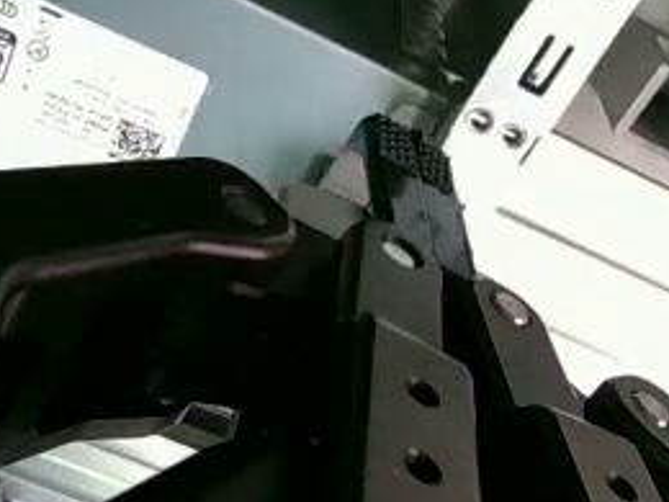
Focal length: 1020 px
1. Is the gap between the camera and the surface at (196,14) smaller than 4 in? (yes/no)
No
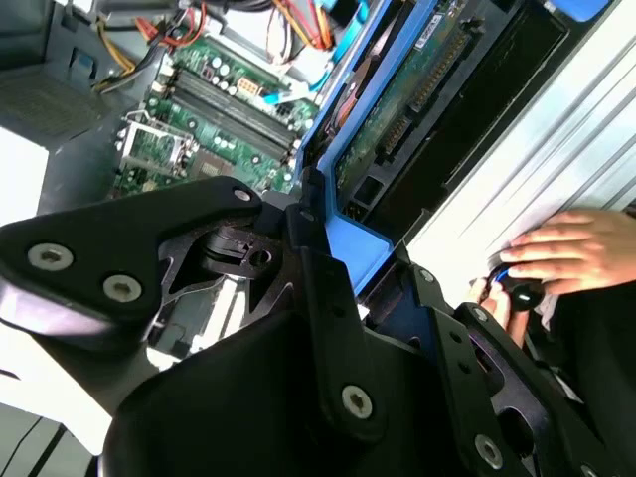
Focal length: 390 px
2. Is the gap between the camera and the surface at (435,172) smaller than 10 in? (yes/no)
Yes
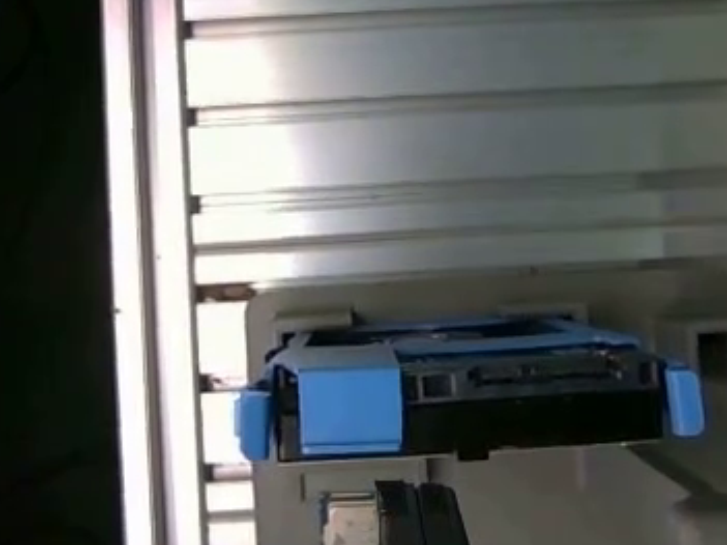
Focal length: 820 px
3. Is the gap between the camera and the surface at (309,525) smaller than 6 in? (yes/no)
No
